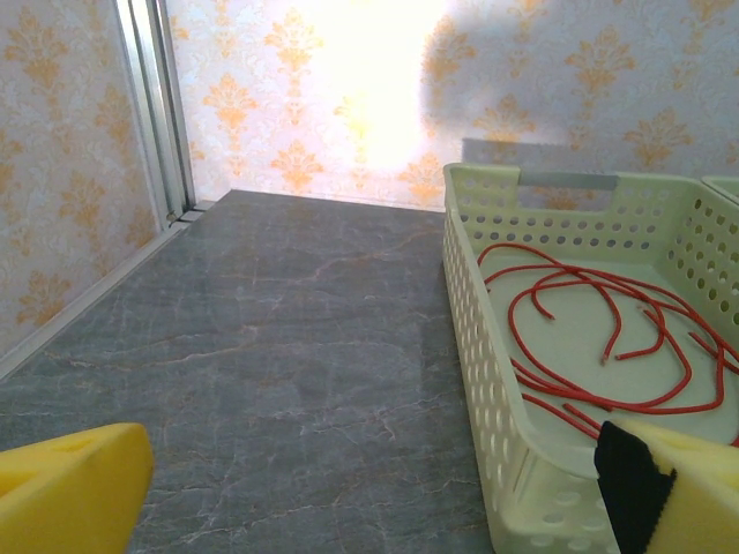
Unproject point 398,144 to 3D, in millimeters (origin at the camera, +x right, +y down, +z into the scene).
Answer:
(36, -139, 473)

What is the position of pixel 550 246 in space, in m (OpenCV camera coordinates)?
(0.165, -0.028, 0.402)

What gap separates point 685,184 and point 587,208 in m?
0.076

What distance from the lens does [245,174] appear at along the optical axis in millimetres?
519

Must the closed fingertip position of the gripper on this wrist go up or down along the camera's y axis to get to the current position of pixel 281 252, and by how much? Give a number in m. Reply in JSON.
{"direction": "up", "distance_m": 0.058}

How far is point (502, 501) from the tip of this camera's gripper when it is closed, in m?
0.110

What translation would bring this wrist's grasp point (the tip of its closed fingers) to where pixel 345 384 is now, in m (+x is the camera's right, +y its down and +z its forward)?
(-0.012, 0.029, 0.179)

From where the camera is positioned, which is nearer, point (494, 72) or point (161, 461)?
point (161, 461)

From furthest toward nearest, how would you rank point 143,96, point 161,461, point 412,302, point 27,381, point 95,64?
point 143,96 → point 95,64 → point 412,302 → point 27,381 → point 161,461

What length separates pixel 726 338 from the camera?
1.032ft

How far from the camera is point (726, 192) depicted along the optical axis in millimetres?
367

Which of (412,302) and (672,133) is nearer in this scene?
(412,302)

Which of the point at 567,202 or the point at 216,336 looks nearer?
the point at 216,336

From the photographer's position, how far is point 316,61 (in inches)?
17.57

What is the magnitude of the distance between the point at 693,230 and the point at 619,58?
0.167m

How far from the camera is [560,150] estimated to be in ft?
1.472

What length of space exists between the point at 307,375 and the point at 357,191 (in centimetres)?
27.7

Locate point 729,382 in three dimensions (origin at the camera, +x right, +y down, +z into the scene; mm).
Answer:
(229, 66, 282)

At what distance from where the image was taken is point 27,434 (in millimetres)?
233

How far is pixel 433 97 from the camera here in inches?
17.49

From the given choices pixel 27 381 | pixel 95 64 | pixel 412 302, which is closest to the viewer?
pixel 27 381

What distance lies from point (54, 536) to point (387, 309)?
10.97 inches

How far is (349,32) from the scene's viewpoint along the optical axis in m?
0.428

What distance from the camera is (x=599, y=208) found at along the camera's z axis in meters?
0.385

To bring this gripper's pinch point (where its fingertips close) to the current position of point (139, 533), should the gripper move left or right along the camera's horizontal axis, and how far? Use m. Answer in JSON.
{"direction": "left", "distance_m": 0.098}

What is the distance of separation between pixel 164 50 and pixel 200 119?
7.3 cm

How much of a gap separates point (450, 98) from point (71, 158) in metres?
0.351
